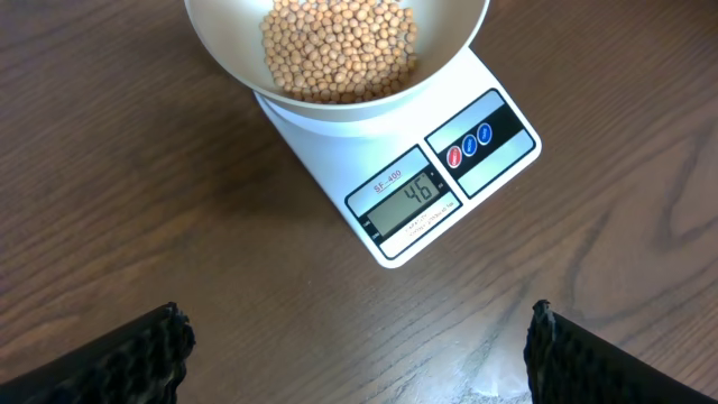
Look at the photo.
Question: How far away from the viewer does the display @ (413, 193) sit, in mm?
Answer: 259 millimeters

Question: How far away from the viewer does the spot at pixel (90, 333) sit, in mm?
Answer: 254 millimeters

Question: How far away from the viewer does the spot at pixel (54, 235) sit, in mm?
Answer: 265 millimeters

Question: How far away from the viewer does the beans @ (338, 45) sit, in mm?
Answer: 243 millimeters

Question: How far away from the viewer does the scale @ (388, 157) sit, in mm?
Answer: 259 millimeters

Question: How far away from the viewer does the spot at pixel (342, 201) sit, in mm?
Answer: 254 millimeters

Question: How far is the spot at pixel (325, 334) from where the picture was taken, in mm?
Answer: 258 millimeters

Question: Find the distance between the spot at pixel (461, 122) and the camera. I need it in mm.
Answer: 266 millimeters

